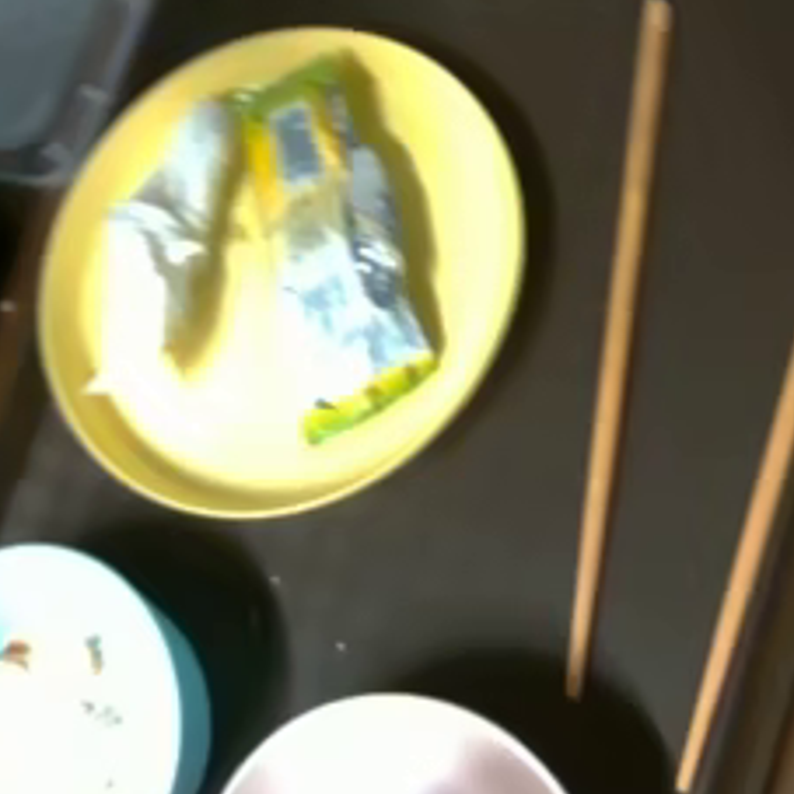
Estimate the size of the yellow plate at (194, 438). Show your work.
True span ≈ 18.4 cm
Opposite edges: (137, 491), (424, 60)
Apparent span = sqrt((424 - 137)^2 + (491 - 60)^2) = 518 px
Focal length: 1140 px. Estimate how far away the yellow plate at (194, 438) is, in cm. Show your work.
Depth = focal length * true span / apparent span = 1140 * 18.4 / 518 = 40.5 cm
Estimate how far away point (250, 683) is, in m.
0.390
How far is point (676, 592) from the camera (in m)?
0.349
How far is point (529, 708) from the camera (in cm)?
35.6
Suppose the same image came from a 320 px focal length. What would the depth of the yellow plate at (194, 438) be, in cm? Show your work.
Depth = focal length * true span / apparent span = 320 * 18.4 / 518 = 11.4 cm
